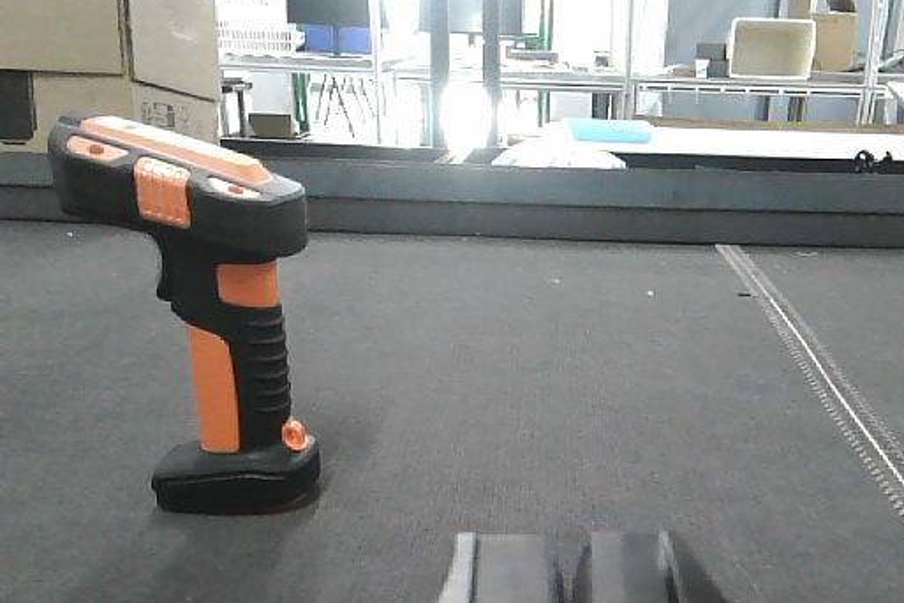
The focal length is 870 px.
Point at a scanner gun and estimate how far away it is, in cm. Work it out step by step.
Location: (226, 316)
Endpoints: (159, 127), (281, 506)
Span in the image = √((281 − 159)² + (506 − 127)²) = 398 px
True span ≈ 18.0 cm
Depth = focal length × true span / span in the image = 870 × 18.0 / 398 = 39.3 cm
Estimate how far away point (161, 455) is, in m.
0.48
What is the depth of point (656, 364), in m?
0.63
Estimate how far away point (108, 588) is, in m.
0.36
